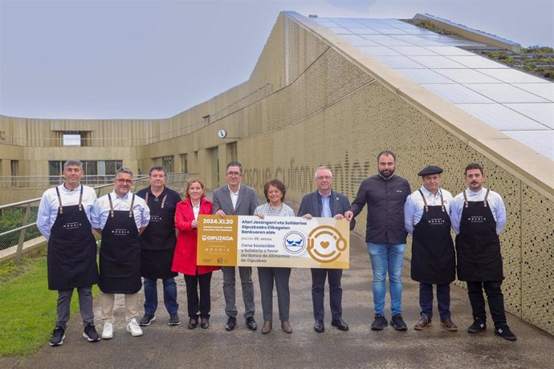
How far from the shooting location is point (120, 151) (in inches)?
2016

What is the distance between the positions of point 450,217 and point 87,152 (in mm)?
49282

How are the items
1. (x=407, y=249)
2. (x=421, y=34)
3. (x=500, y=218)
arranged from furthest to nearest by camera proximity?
(x=421, y=34), (x=407, y=249), (x=500, y=218)

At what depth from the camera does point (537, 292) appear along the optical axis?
5133mm

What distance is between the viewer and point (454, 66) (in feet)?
41.1

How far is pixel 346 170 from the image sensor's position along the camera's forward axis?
42.8 feet

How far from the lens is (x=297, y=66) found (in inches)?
789

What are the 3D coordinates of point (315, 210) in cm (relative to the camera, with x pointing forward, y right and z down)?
(545, 42, 29)

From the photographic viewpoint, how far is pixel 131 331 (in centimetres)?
508

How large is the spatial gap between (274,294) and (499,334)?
117 inches

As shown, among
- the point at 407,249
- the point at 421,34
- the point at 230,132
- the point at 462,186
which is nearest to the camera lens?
the point at 462,186

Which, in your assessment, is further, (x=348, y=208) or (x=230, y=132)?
(x=230, y=132)

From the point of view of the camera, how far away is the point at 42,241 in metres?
9.91

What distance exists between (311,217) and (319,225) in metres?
0.14

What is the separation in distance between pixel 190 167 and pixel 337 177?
85.2 feet

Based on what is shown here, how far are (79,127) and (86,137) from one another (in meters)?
1.27

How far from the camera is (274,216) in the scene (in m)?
5.39

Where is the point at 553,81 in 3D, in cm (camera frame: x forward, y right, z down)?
(1140, 643, -240)

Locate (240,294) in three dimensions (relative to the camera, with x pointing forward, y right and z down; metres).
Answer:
(6.84, -0.51, 1.54)

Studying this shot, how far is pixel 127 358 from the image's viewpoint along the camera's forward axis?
4.46 meters

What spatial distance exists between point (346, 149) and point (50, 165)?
43428 millimetres

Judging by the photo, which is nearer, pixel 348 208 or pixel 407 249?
pixel 348 208

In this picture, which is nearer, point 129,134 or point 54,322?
point 54,322
